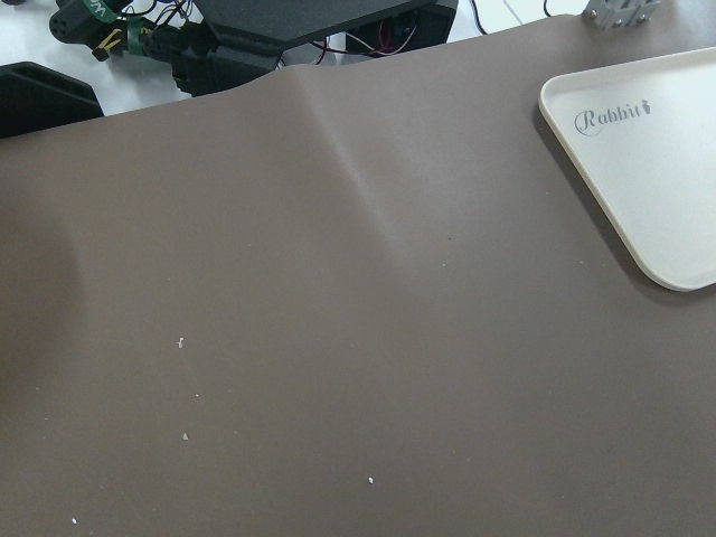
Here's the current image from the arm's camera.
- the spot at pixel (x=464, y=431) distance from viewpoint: 33.3cm
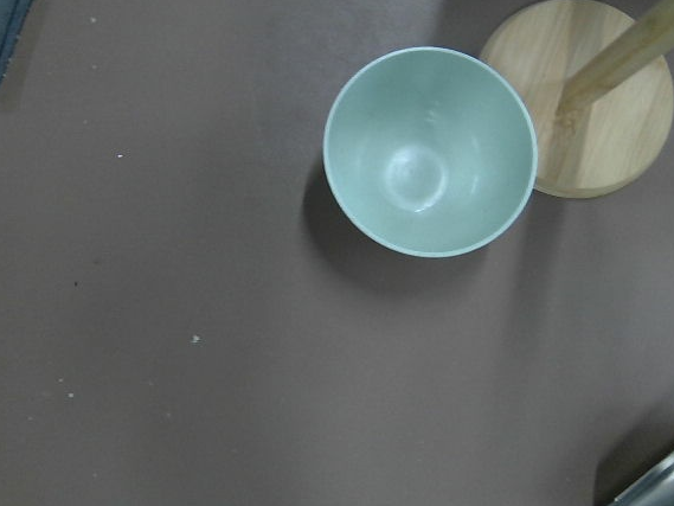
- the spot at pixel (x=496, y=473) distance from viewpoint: 37.6cm
